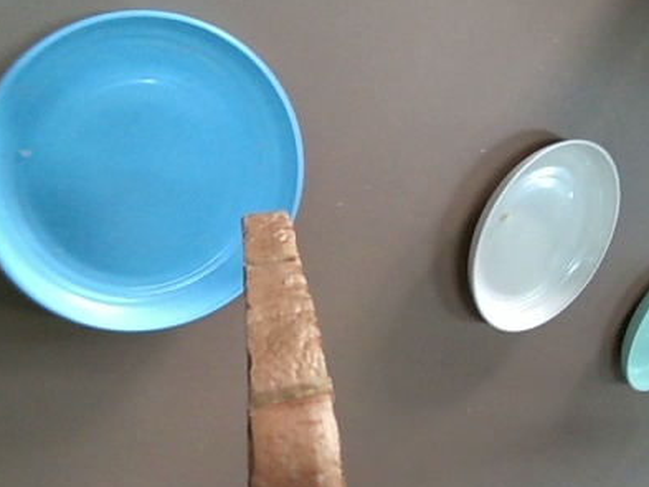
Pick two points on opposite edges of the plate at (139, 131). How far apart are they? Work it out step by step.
Physical size ≈ 19.4 cm
Edges: (39, 304), (223, 34)
Size in pixels = √((223 - 39)² + (304 - 34)²) = 327 px
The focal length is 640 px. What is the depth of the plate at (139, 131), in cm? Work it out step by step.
Depth = focal length × physical size / size in pixels = 640 × 19.4 / 327 = 38.0 cm
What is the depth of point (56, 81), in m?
0.347
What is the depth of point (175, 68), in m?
0.379
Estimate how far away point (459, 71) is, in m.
0.506
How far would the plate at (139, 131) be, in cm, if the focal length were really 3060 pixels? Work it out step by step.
Depth = focal length × physical size / size in pixels = 3060 × 19.4 / 327 = 181.5 cm
